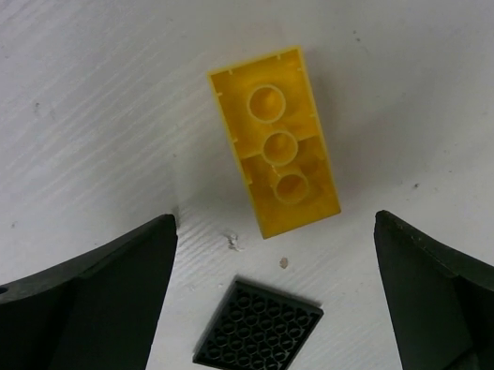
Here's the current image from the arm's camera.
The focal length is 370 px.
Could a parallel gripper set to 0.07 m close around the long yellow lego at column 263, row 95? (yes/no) Yes
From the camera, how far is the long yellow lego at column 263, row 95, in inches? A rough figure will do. 5
